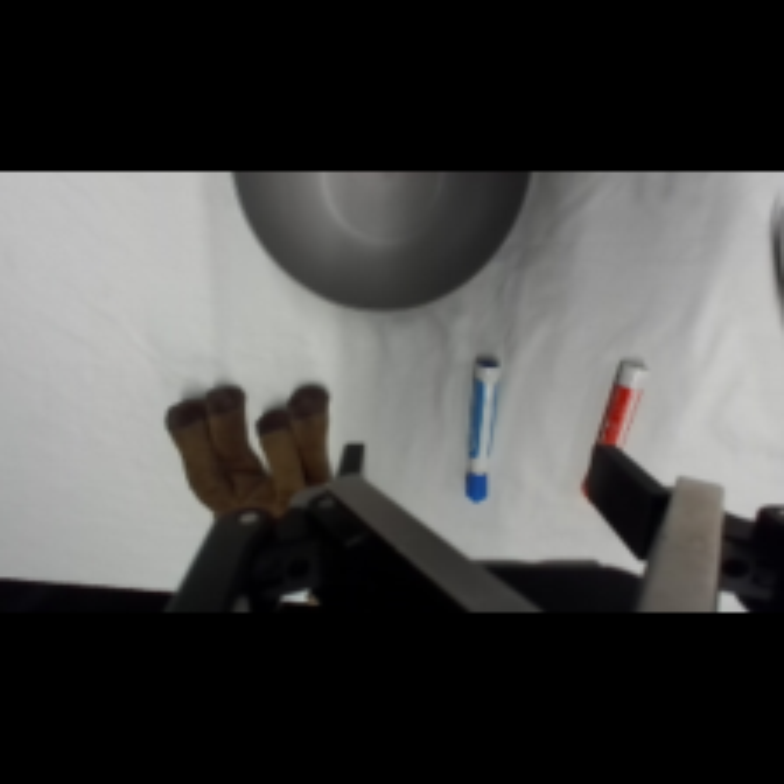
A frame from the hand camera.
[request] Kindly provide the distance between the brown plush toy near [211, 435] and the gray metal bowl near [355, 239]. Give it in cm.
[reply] 19.4 cm.
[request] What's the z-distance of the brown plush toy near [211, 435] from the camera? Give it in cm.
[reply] 34.7 cm.
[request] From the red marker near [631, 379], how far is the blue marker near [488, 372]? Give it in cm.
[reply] 11.2 cm.
